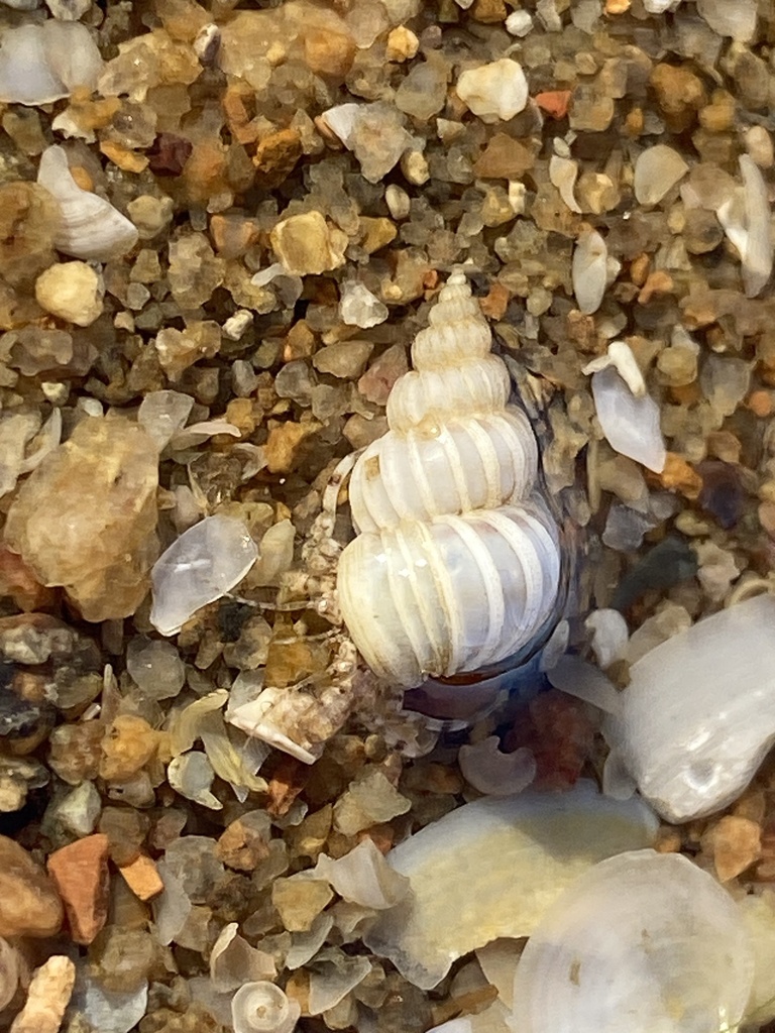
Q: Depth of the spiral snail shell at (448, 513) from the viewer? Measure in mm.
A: 76 mm.
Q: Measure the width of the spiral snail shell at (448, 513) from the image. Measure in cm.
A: 0.9 cm.
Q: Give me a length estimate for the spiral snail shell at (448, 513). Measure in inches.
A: 0.7 in.
